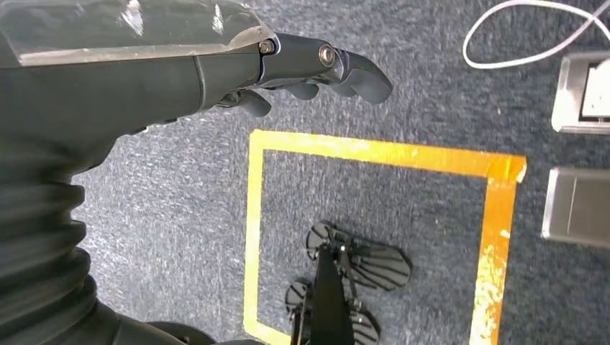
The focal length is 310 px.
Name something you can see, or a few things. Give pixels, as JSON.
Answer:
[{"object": "blue carpet", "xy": [180, 208]}, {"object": "yellow tape square", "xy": [375, 151]}]

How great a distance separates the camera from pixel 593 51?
1.428ft

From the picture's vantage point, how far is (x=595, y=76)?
1.434ft

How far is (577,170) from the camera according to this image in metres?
0.461

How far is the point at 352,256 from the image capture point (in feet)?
2.079
